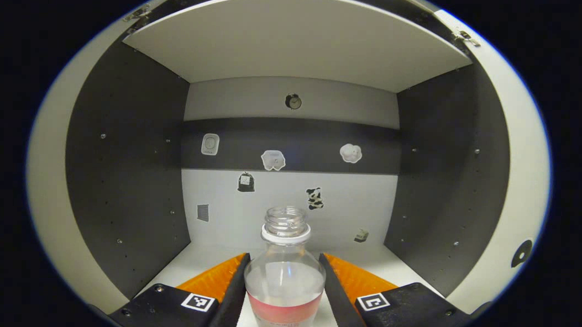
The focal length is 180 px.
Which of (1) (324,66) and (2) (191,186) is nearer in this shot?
(1) (324,66)

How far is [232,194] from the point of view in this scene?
0.348 metres

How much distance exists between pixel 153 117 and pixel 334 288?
0.355 meters

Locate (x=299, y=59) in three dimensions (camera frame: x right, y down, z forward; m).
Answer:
(0.017, -0.216, 0.269)

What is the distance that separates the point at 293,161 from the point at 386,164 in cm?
20.8

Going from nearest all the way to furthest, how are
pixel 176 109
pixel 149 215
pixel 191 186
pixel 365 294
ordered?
1. pixel 365 294
2. pixel 149 215
3. pixel 176 109
4. pixel 191 186

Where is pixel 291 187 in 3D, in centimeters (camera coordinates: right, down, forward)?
(0.0, 5.5, 35.1)

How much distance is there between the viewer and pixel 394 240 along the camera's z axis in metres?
0.324

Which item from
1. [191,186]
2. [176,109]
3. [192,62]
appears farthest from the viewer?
[191,186]

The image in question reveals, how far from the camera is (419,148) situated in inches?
11.21

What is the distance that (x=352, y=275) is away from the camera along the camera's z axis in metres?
0.093

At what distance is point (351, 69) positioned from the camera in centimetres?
28.6

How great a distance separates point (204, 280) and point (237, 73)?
15.43 inches

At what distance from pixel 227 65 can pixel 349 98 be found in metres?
0.261

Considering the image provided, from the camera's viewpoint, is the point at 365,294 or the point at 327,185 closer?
the point at 365,294

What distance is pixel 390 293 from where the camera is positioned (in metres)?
0.057

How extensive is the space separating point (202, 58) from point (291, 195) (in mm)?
351

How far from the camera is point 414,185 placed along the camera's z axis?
295 mm

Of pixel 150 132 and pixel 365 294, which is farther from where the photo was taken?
pixel 150 132

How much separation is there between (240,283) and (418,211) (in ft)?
1.097

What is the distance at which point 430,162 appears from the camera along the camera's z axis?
0.249m

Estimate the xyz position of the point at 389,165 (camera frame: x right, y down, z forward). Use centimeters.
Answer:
(22.2, 0.2, 35.5)

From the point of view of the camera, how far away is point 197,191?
1.131ft
